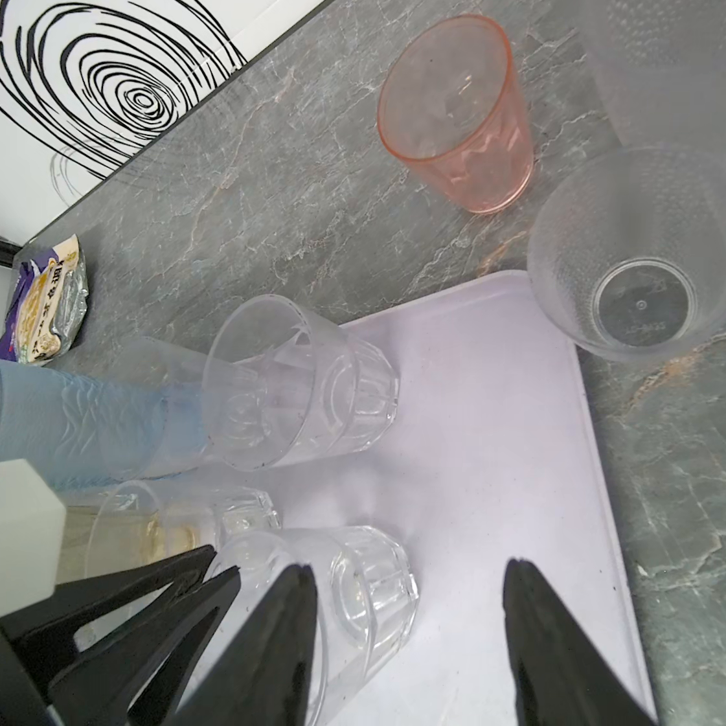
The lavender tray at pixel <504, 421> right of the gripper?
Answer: yes
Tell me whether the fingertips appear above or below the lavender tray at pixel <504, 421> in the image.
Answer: below
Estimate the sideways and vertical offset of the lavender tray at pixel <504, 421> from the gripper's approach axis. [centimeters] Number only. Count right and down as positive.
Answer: 5.2, 5.9
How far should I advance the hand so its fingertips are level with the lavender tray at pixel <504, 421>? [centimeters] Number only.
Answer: 13.4
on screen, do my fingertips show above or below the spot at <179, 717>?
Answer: above
